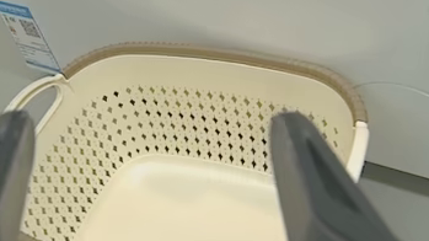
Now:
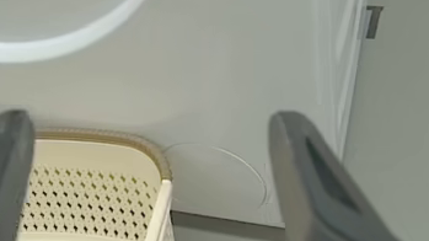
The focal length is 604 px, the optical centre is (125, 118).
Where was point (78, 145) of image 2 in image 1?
[256, 72]
